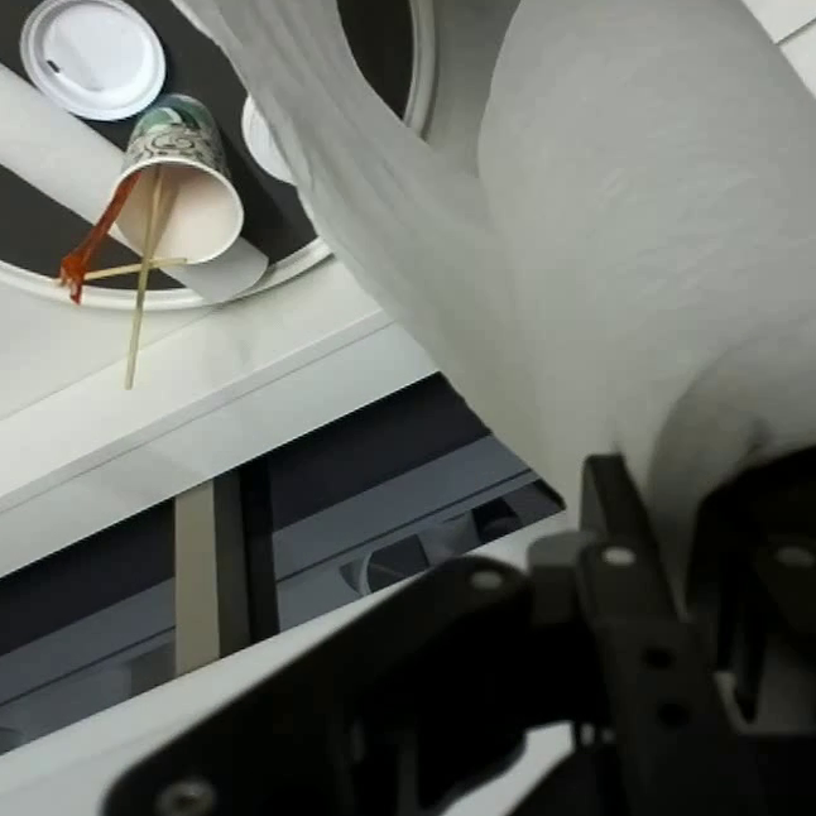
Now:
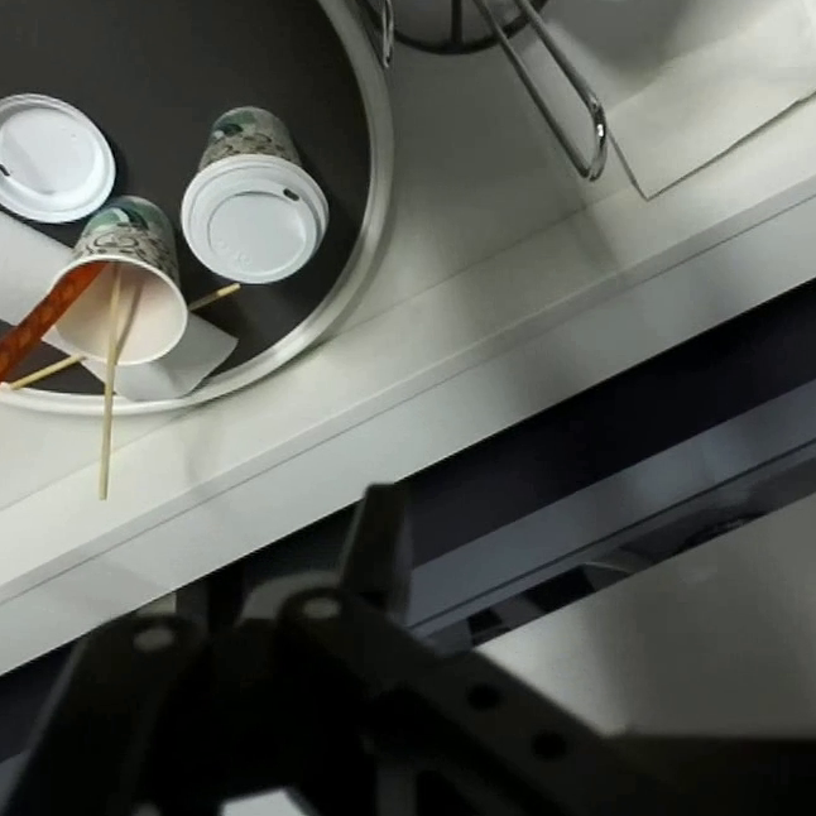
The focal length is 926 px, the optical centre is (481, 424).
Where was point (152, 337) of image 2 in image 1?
[203, 237]
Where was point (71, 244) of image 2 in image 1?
[122, 143]
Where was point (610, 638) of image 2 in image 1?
hidden
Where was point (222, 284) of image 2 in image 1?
[270, 186]
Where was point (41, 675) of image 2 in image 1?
[77, 555]
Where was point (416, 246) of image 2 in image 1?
[454, 136]
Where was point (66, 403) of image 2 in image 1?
[108, 298]
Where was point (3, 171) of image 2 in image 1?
[52, 66]
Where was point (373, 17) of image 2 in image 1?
out of view
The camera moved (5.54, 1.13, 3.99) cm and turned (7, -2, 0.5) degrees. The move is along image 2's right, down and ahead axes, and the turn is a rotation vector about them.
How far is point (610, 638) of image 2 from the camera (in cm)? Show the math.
In image 1: hidden, so can't triangulate
Estimated depth ≈ 61.7 cm
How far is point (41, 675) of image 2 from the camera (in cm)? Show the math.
In image 1: (77, 555)
Lens distortion: small
Without the rotation = (77, 555) rotated by (-7, 2, -0.5) degrees = (107, 674)
Disparity in x = 107 - 41 = 66 px
Pixels from centre = 107 - 481 = -374 px
Depth = (focal length · move right - pixels from centre · move ahead) / disparity = (926 · 5.54 - (-374) · 3.99) / 66 = (5130.04 - (-1492.26)) / 66 = 6622.3 / 66 = 100.3 cm
